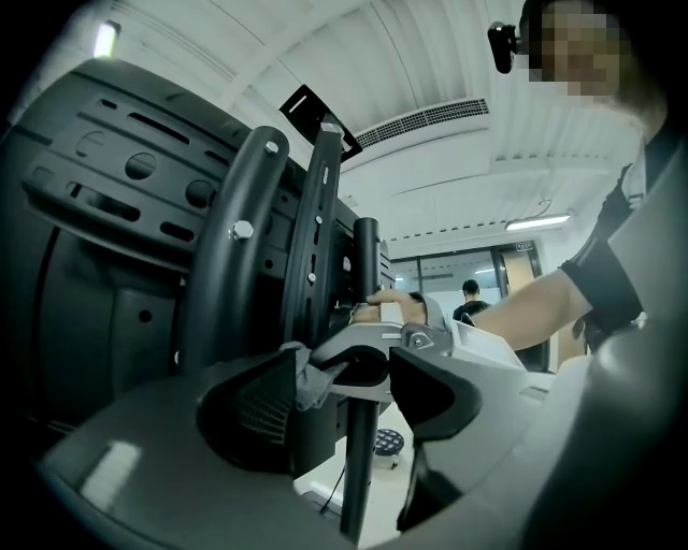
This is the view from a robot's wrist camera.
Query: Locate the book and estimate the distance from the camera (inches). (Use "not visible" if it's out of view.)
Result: not visible
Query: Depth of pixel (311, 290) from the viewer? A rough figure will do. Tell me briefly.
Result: Somewhere near 8 inches.
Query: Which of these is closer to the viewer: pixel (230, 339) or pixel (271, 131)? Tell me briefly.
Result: Pixel (230, 339).
